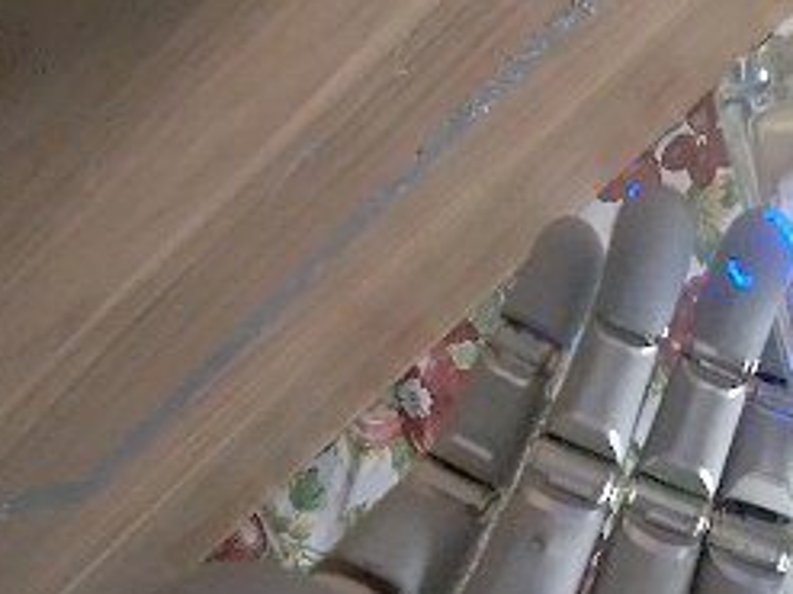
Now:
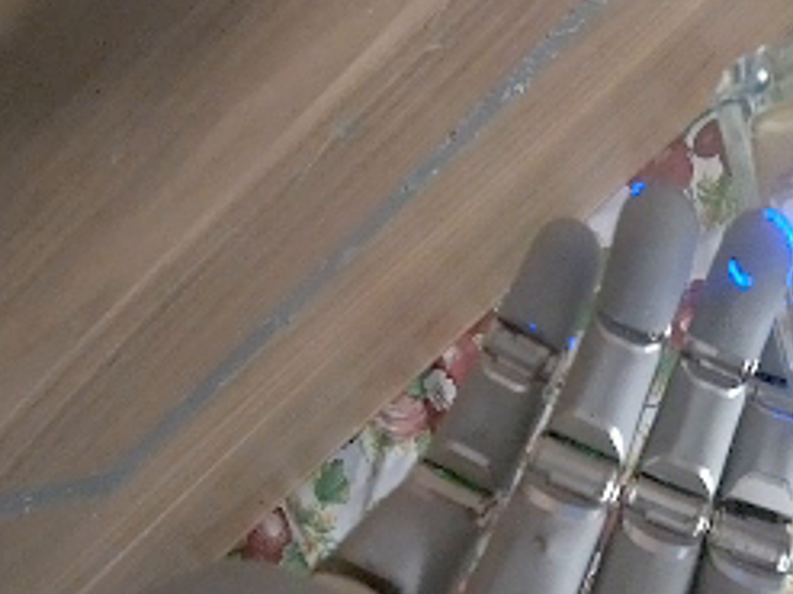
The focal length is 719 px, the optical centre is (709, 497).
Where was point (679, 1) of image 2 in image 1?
[640, 24]
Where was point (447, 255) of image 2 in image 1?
[419, 267]
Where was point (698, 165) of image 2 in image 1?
[666, 177]
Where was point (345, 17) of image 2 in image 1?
[311, 48]
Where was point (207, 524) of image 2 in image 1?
[182, 532]
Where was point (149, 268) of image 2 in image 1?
[124, 282]
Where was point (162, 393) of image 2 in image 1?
[137, 402]
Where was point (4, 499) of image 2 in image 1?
out of view
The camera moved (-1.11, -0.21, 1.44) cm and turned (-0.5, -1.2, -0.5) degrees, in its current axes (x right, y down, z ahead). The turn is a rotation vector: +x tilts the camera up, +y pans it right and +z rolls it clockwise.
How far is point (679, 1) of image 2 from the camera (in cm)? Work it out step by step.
In image 1: (640, 24)
Lens distortion: small, but non-square pixels can throw off triangulation
Estimated depth: about 36.1 cm
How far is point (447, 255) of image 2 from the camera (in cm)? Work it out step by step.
In image 1: (419, 267)
Lens distortion: small, but non-square pixels can throw off triangulation
Estimated depth: about 41.3 cm
